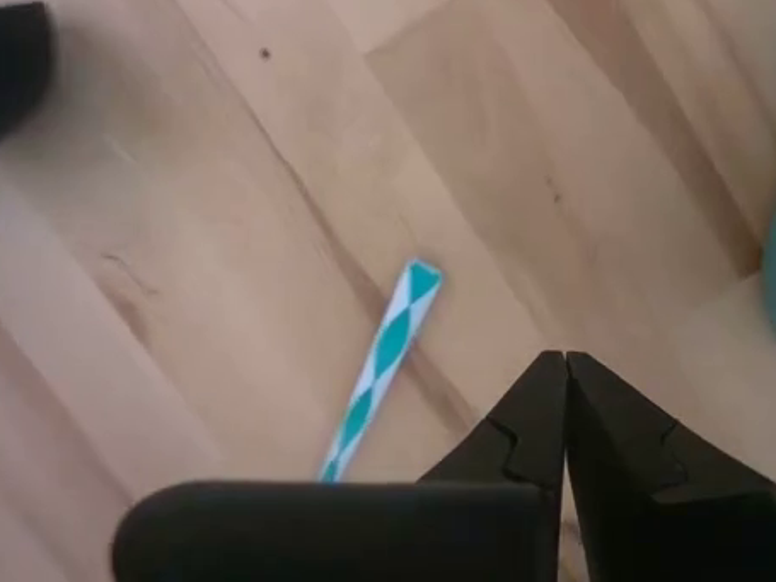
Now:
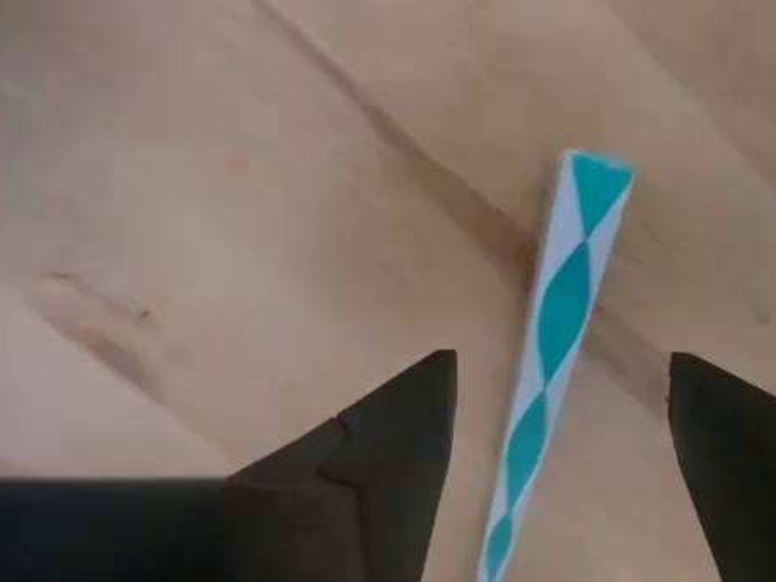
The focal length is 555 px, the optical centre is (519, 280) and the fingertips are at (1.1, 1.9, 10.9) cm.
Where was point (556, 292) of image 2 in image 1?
[389, 332]
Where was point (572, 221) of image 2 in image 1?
[405, 296]
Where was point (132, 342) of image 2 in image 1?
[143, 308]
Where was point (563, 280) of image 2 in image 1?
[394, 328]
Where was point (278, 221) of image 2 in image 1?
[248, 257]
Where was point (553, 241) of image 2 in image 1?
[393, 305]
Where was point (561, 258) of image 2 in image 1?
[396, 314]
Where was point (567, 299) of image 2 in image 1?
[394, 337]
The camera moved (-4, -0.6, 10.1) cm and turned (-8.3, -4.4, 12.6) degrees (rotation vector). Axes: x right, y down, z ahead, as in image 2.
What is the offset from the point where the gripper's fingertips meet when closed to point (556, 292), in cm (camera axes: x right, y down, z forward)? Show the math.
Match in image 1: (389, 332)
Lens distortion: small
Without the rotation = (389, 332) rotated by (8.3, 4.4, -12.6) degrees = (439, 274)
Disparity in x = 439 - 556 = -117 px
Pixels from centre = 439 - 519 = -80 px
Depth = (focal length * move right - pixels from centre * move ahead) / disparity = (555 * (-4) - (-80) * 10.1) / (-117) = (-2220 - (-808)) / (-117) = -1412 / (-117) = 12.1 cm
Right of the camera = (x - centre x) * depth / focal length = (556 - 519) * 12.1 / 555 = 0.8 cm
Down from the camera = (y - centre y) * depth / focal length = (292 - 280) * 12.1 / 555 = 0.3 cm
Offset = (right, down, depth) - fingertips = (0.8, 0.3, 12.1) - (1.1, 1.9, 10.9) = (-0.3, -1.6, 1.2) cm
Between the fingers? no
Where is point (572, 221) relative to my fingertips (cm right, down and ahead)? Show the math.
Match in image 1: (405, 296)
Lens distortion: small
Without the rotation = (405, 296) rotated by (8.3, 4.4, -12.6) degrees = (446, 236)
Disparity in x = 446 - 572 = -126 px
Pixels from centre = 446 - 519 = -73 px
Depth = (focal length * move right - pixels from centre * move ahead) / disparity = (555 * (-4) - (-73) * 10.1) / (-126) = (-2220 - (-737.3)) / (-126) = -1482.7 / (-126) = 11.8 cm
Right of the camera = (x - centre x) * depth / focal length = (572 - 519) * 11.8 / 555 = 1.1 cm
Down from the camera = (y - centre y) * depth / focal length = (221 - 280) * 11.8 / 555 = -1.3 cm
Offset = (right, down, depth) - fingertips = (1.1, -1.3, 11.8) - (1.1, 1.9, 10.9) = (0.0, -3.2, 0.9) cm
Between the fingers? no
